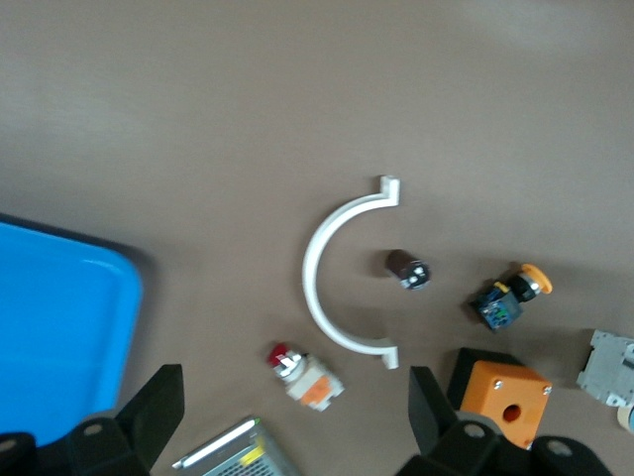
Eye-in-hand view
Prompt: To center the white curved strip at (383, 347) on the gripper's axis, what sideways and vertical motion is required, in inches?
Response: Right 3.0 in, then down 2.6 in.

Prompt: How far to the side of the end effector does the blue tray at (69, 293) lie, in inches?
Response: Left 8.8 in.

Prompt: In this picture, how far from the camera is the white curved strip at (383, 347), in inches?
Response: Around 15.6 in.

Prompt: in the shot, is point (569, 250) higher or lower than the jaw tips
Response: Higher.

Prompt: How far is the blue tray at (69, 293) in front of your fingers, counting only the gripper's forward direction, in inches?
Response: Around 7.6 in.

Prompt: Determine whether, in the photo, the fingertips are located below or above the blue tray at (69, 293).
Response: Below.

